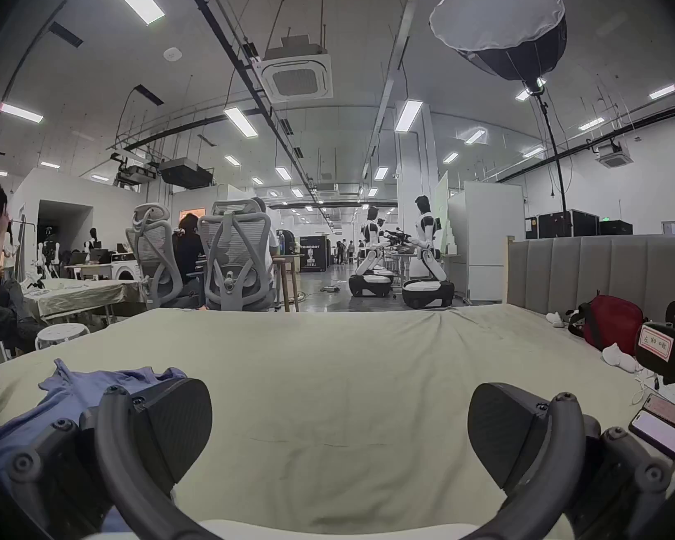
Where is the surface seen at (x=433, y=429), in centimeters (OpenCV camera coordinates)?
(15.2, 25.4, 29.6)

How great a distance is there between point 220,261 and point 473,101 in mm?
6767

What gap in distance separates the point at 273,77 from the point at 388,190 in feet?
17.310

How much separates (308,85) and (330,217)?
4.664m

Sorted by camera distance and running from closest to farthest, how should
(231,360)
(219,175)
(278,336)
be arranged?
(231,360)
(278,336)
(219,175)

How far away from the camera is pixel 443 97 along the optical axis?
456.2 centimetres

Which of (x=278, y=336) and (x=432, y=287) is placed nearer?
(x=278, y=336)

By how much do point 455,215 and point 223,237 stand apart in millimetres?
3362

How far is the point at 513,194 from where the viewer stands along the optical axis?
2657mm

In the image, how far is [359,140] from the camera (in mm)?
6515

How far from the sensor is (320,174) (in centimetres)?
755.4

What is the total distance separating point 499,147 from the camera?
5655mm

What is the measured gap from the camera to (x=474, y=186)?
2.790 meters

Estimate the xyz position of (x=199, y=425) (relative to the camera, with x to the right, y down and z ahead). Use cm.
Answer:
(-5.7, 6.4, 7.2)

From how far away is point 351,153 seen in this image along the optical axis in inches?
274.19

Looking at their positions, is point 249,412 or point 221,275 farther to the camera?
point 221,275

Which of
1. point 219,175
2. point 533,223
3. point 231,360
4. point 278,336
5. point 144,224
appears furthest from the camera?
point 219,175

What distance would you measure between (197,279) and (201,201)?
5781mm

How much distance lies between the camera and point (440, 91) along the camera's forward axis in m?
4.348

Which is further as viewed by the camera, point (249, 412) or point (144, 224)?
point (144, 224)

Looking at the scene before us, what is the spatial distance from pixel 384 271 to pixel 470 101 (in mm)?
5102

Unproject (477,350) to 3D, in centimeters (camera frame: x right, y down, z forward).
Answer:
(40.1, 23.1, 57.2)

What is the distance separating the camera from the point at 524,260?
0.922 meters
